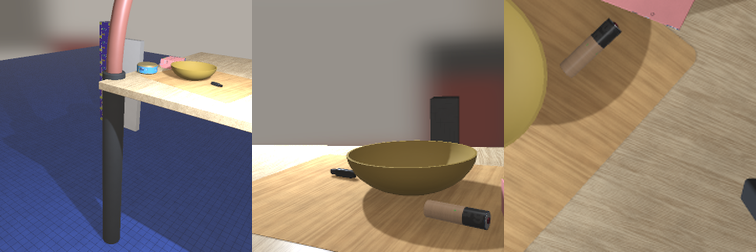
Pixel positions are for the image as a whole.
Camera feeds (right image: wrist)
Operator: Please tell me the depth of the battery at pixel (x=590, y=47) as seen from the camera.
A) 72.2 centimetres
B) 140.9 centimetres
C) 37.0 centimetres
D) 19.0 centimetres
Robot: C) 37.0 centimetres
Operator: Which is farther from the spot the photo was taken from, the spot at pixel (x=531, y=250) or the spot at pixel (x=705, y=19)?
A) the spot at pixel (x=705, y=19)
B) the spot at pixel (x=531, y=250)
Robot: B) the spot at pixel (x=531, y=250)
Operator: How much further from the lens than the spot at pixel (x=664, y=21) is the spot at pixel (x=531, y=186)?
A) 16.0 centimetres
B) 10.0 centimetres
Robot: B) 10.0 centimetres
